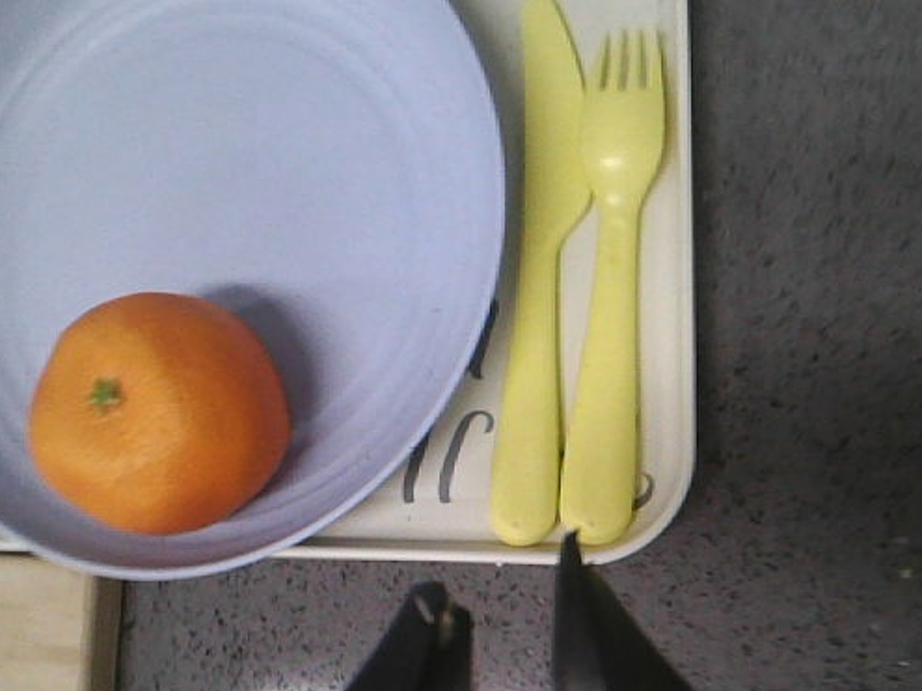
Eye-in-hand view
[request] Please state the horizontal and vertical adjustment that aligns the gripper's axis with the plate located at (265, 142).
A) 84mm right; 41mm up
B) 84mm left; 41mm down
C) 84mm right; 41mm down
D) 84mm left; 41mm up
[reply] D) 84mm left; 41mm up
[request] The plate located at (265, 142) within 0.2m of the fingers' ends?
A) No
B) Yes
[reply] A) No
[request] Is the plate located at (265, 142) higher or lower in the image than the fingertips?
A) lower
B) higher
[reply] B) higher
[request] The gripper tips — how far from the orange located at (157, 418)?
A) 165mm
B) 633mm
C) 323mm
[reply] A) 165mm
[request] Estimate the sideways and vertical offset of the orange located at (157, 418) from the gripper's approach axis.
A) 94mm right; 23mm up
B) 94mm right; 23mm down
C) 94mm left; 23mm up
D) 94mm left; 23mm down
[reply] D) 94mm left; 23mm down
